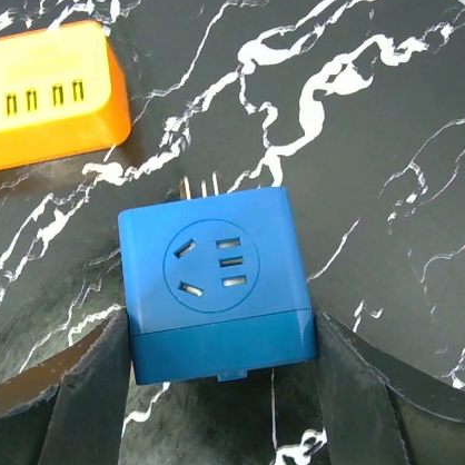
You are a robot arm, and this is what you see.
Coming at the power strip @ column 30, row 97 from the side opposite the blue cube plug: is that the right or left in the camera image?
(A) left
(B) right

(A) left

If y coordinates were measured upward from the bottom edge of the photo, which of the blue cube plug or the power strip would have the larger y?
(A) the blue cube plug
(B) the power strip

(B) the power strip

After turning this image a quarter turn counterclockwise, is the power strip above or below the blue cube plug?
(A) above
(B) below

(B) below

